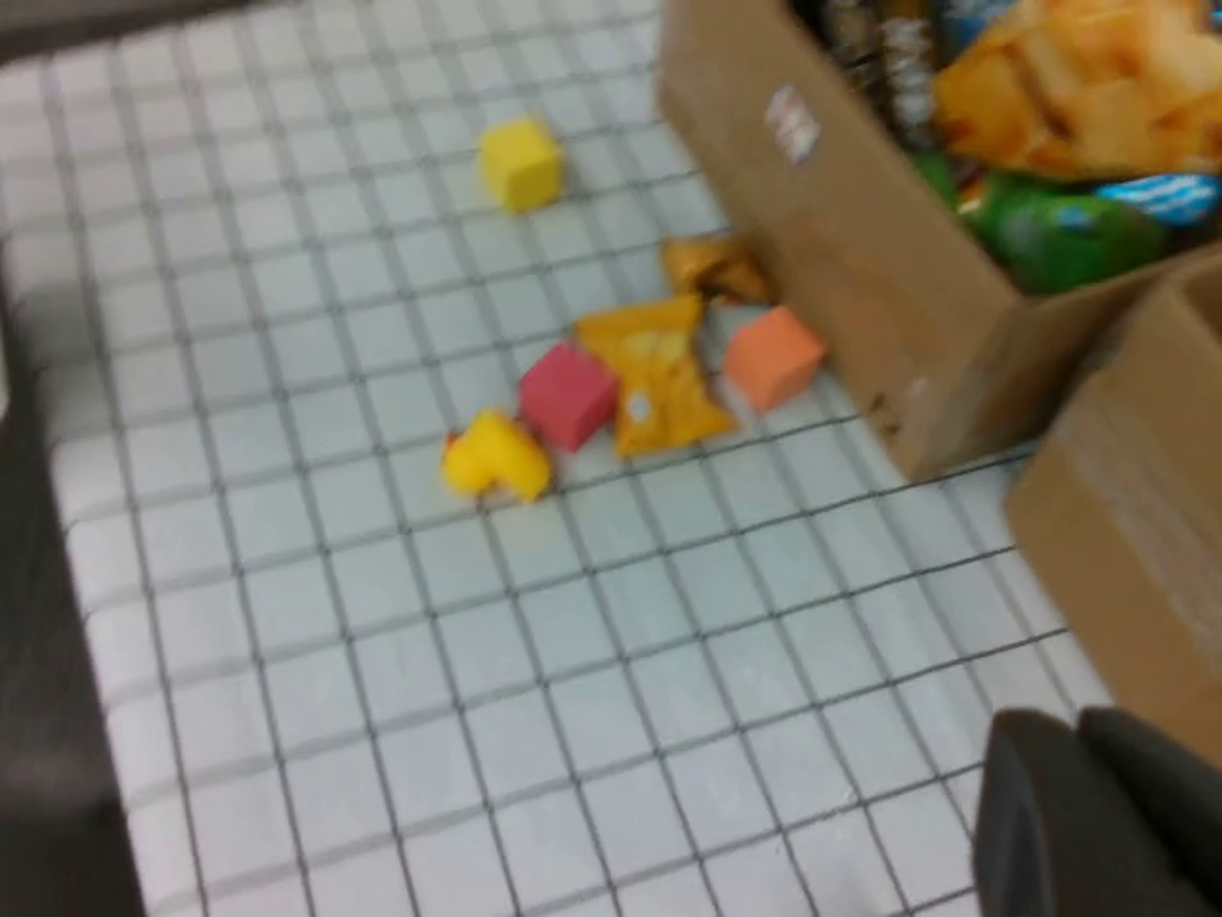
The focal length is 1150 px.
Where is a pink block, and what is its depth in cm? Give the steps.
Position in the image: (566, 392)
Edge pixels: (535, 428), (600, 363)
Apparent span = sqrt((600 - 535)^2 + (428 - 363)^2) = 92 px
True span: about 4.6 cm
Distance = focal length * true span / apparent span = 1150 * 4.6 / 92 = 57.5 cm
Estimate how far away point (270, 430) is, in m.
0.583
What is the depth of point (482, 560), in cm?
56.0
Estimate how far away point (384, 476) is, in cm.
57.7
